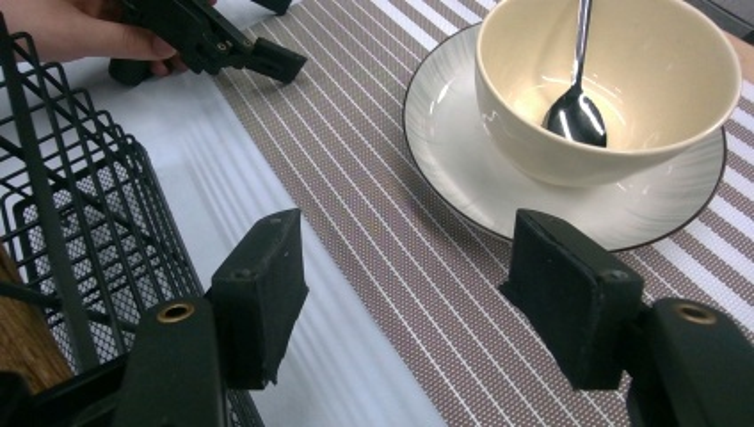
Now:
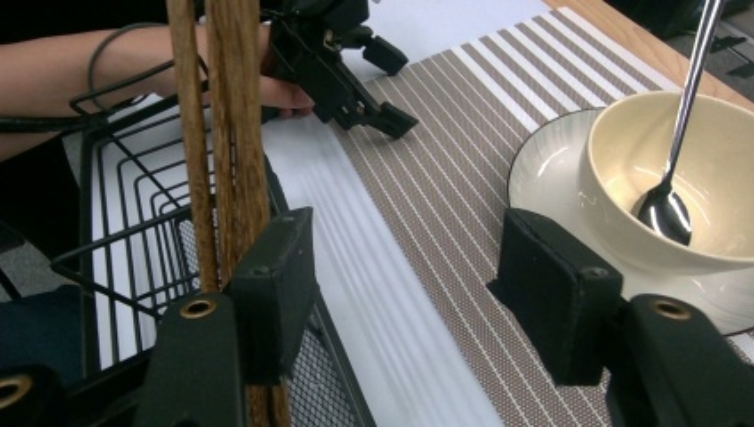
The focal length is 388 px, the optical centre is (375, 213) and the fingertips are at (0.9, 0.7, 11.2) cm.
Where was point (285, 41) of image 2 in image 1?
out of view
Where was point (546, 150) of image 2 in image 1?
[449, 69]
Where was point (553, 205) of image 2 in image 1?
[462, 131]
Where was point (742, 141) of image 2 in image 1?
[650, 28]
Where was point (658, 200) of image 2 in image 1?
[570, 107]
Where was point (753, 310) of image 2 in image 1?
[669, 214]
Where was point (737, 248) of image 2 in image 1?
[652, 145]
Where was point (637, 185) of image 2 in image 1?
[548, 96]
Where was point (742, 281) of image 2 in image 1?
[661, 185]
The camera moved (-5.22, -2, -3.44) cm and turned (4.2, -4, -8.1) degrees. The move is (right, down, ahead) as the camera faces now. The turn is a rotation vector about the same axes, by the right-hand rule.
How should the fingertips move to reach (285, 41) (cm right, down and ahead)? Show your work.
In image 1: out of view, so can't triangulate
Depth ≈ 27.9 cm
Right of the camera = (x - centre x) × depth / focal length = (285 - 375) × 27.9 / 388 = -6.5 cm
Down from the camera = (y - centre y) × depth / focal length = (41 - 213) × 27.9 / 388 = -12.4 cm
From the fingertips = (right, down, depth) - fingertips = (-6.5, -12.4, 27.9) - (0.9, 0.7, 11.2) = (-7.4, -13.1, 16.7) cm
If I closed now, would that point be between the fingertips? no
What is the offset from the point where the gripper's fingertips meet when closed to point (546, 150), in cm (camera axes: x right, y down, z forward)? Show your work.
In image 1: (449, 69)
Lens distortion: small
Without the rotation = (449, 69) rotated by (-4.2, 4, 8.1) degrees = (493, 112)
Parallax in x = 493 - 546 = -53 px
Pixels from centre = 493 - 375 = 118 px
Depth = (focal length × move right - pixels from centre × move ahead) / parallax = (388 × (-5.22) - 118 × (-3.44)) / (-53) = (-2025.36 - (-405.92)) / (-53) = -1619.44 / (-53) = 30.6 cm
Right of the camera = (x - centre x) × depth / focal length = (546 - 375) × 30.6 / 388 = 13.5 cm
Down from the camera = (y - centre y) × depth / focal length = (150 - 213) × 30.6 / 388 = -5.0 cm
From the fingertips = (right, down, depth) - fingertips = (13.5, -5.0, 30.6) - (0.9, 0.7, 11.2) = (12.6, -5.7, 19.4) cm
If I closed now, would that point be between the fingertips? no
